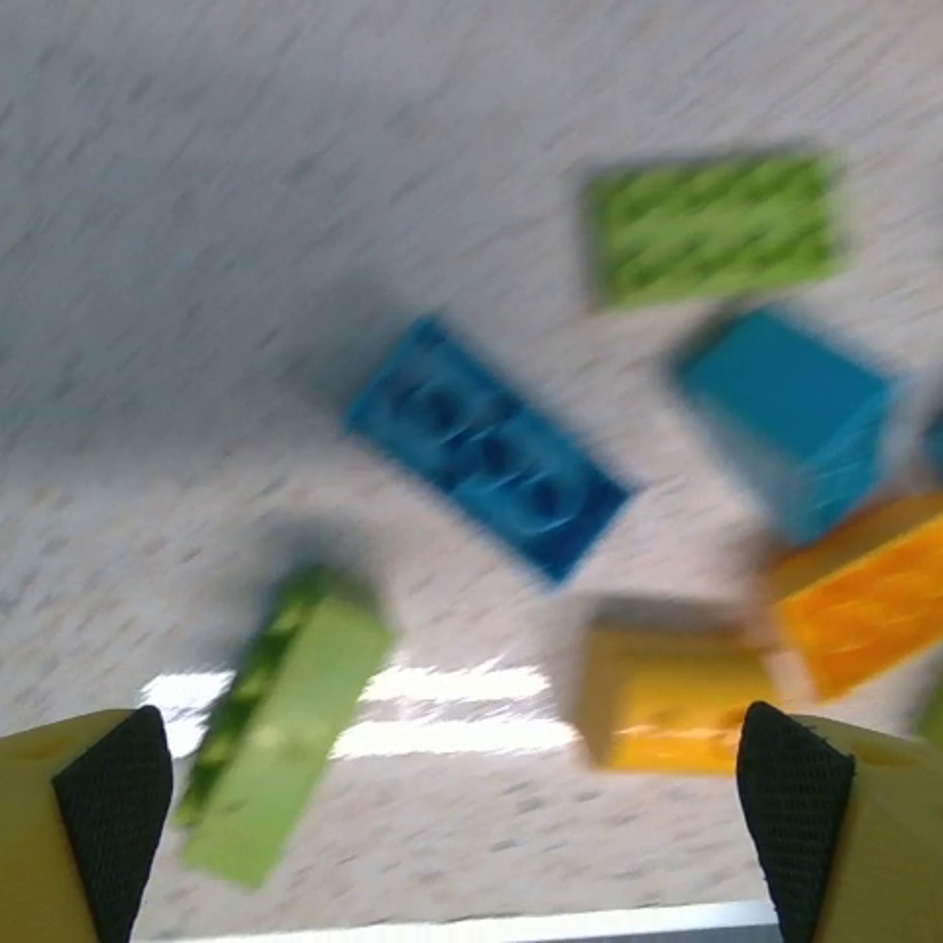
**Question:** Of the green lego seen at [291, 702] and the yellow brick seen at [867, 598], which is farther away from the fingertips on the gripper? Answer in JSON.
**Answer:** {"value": "yellow brick"}

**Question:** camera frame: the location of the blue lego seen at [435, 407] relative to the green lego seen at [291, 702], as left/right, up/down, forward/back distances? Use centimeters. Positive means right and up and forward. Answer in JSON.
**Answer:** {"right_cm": 3.0, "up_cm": 6.2, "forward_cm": 1.0}

